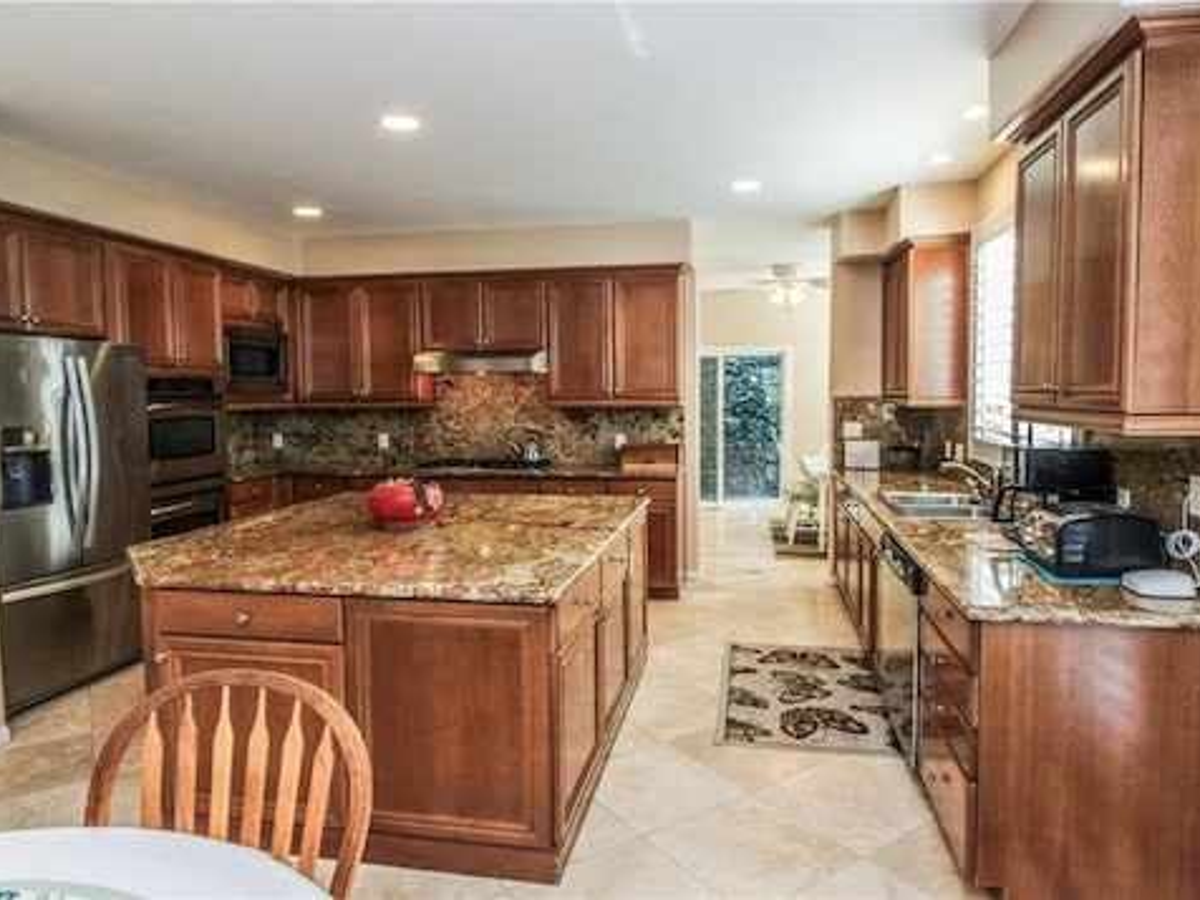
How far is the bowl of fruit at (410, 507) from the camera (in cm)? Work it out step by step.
Opposite edges: (368, 504), (443, 504)
True size ≈ 27.6 cm
Size in the image = 443 − 368 = 75 px
Focal length ≈ 810 px
Distance = focal length × true size / size in the image = 810 × 27.6 / 75 = 298.1 cm
